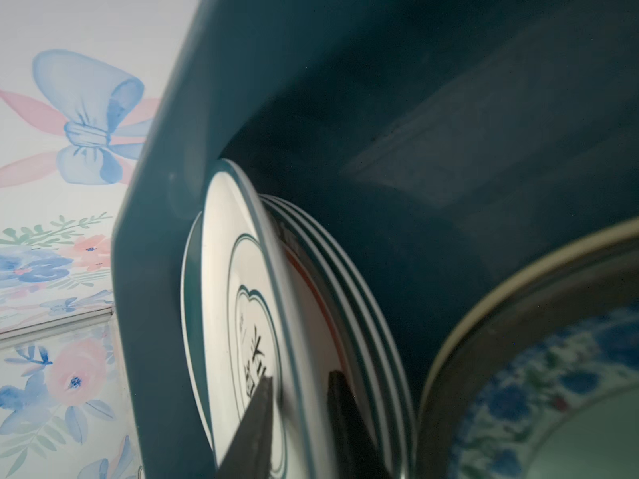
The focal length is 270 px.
Does the surface at 61,222 appear closer to the camera than the surface at 167,305 in this picture? Reply YES or NO.
Answer:
NO
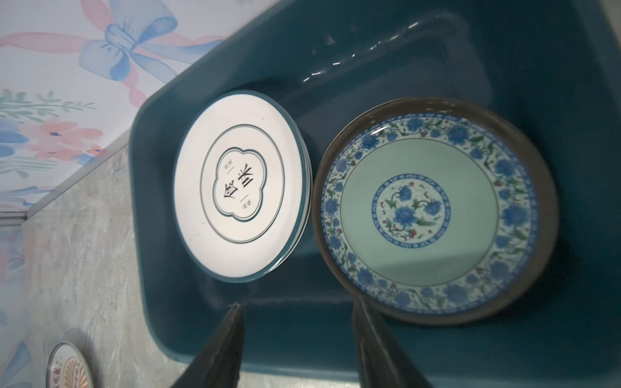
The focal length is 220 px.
Does the surface at 396,187 appear closer to the camera than the surface at 296,308 in this picture? Reply YES or NO.
Answer:
YES
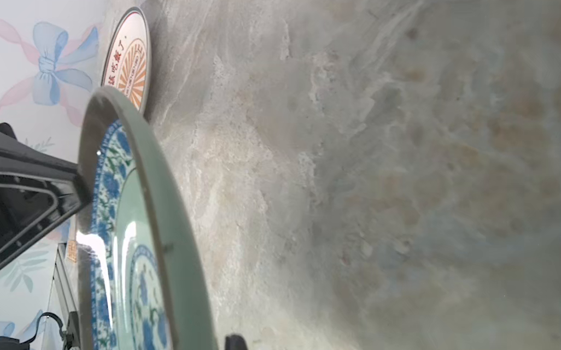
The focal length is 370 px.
Does the surface at 142,131 appear closer to the camera than the surface at 559,286 in this picture? Reply YES or NO.
Answer:
YES
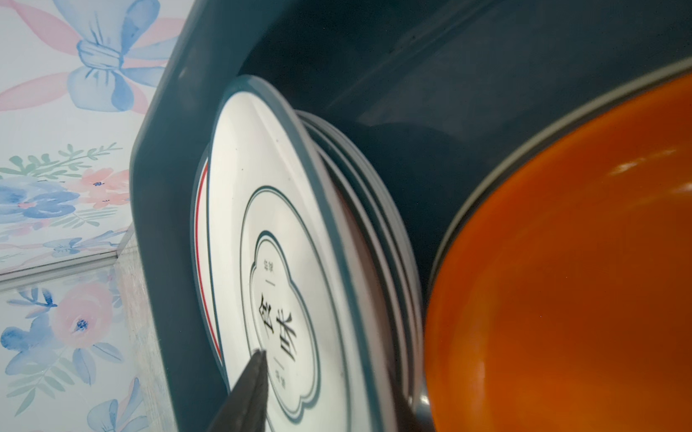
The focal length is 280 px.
Does the surface at 2,208 appear closer to the camera than the surface at 13,289 in this picture? Reply YES or NO.
Answer:
YES
